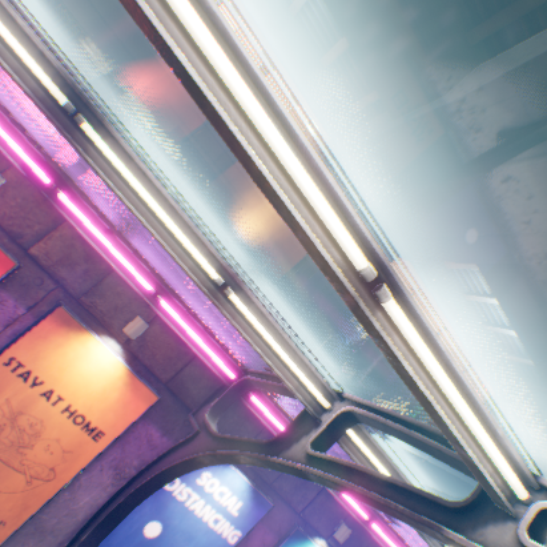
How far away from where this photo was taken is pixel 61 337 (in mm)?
8162

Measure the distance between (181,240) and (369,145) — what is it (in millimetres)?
8771

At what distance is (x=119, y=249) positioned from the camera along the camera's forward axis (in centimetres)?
766

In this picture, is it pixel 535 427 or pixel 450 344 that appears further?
pixel 450 344

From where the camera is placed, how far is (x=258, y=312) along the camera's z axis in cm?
538

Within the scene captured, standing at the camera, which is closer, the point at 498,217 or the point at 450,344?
the point at 498,217

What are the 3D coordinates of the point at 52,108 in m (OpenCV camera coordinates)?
(-2.20, -1.62, 4.58)

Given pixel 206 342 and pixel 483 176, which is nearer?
pixel 206 342

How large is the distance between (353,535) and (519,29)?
12801mm

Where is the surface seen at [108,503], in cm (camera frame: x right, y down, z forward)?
(-305, 430, 771)

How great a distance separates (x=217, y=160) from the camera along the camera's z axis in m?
30.0

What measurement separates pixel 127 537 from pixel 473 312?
50.1 feet

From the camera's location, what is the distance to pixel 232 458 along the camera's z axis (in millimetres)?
6414

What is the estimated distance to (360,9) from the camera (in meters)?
10.5

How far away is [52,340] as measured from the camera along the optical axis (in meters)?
8.11

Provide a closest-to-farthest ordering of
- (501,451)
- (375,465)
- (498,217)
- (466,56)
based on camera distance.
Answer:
(501,451) < (375,465) < (498,217) < (466,56)

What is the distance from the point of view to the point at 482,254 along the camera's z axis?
11.4 meters

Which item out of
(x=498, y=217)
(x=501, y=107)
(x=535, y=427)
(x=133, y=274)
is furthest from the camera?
(x=535, y=427)

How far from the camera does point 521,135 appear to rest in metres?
8.51

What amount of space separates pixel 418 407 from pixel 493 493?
21.8m

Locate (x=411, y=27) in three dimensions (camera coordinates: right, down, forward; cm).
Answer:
(308, -535, 975)

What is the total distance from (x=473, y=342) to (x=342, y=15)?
530 inches

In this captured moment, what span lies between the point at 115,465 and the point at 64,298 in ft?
11.7
